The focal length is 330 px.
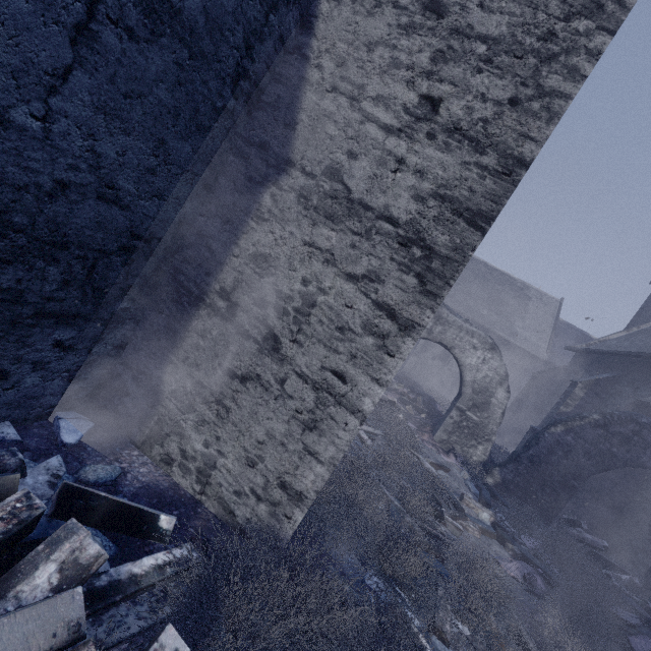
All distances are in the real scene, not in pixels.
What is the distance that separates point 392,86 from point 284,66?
1.09m

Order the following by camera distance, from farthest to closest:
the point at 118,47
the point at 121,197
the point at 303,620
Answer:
the point at 121,197, the point at 303,620, the point at 118,47

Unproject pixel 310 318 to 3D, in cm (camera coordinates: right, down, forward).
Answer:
(-14, -6, 302)

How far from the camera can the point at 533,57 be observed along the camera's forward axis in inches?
105

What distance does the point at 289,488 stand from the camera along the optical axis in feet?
9.90

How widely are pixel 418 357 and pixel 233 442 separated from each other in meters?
25.8

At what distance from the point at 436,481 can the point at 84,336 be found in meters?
6.59

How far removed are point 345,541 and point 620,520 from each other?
12332 millimetres

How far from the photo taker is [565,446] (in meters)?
8.79

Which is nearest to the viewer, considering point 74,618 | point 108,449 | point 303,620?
point 74,618

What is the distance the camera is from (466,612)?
3584mm

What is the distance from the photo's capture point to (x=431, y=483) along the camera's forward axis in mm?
6445

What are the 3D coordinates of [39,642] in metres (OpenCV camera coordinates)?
(-1.28, 1.41, 1.45)

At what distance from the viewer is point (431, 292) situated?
2.79 meters

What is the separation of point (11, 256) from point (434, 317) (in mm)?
10688

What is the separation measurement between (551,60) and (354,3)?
1.82 metres

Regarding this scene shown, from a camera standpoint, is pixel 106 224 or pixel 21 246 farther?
pixel 106 224

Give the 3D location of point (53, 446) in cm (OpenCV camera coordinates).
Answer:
(-240, 106, 287)

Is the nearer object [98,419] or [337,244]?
[337,244]

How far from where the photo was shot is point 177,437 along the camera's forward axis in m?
3.29

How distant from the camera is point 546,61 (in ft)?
8.70

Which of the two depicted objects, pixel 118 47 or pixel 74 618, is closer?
pixel 74 618

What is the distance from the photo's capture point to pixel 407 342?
111 inches
